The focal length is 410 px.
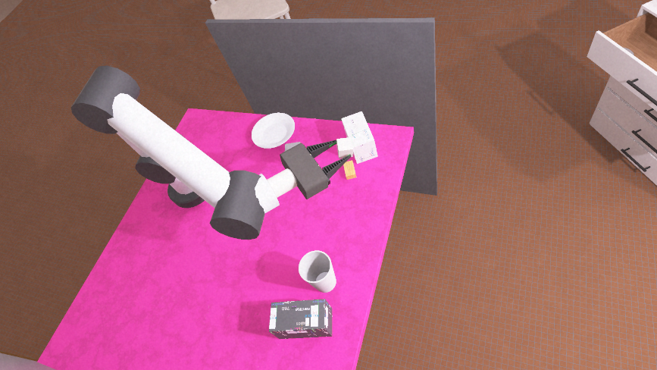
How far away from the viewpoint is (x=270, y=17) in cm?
243.3

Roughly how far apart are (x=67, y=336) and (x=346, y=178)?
2.794ft

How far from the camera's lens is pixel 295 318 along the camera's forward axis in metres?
0.903

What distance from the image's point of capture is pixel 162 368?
0.986m

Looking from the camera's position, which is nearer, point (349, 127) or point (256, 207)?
point (256, 207)

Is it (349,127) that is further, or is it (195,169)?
(349,127)

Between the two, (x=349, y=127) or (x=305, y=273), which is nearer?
(x=305, y=273)

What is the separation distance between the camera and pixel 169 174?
1.087 metres

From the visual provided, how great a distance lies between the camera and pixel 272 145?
1275 millimetres

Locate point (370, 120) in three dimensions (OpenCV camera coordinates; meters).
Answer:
(0.173, -0.270, 1.717)

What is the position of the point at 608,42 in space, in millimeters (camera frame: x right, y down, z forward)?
(1023, -521, 1504)

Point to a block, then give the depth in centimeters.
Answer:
[349, 170], 115.3 centimeters

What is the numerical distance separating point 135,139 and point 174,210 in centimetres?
38.3

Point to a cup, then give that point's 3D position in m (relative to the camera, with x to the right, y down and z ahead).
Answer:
(317, 270), at (-0.026, 0.208, 1.005)

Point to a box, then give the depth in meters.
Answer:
(360, 137), 1.127 meters

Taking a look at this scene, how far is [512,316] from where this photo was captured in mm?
1696

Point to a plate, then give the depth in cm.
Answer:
(273, 130), 131.8 cm

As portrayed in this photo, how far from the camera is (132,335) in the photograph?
3.444ft

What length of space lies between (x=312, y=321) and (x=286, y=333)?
7.6 centimetres

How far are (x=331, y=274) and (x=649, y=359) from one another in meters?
1.379

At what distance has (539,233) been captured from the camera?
1853 millimetres
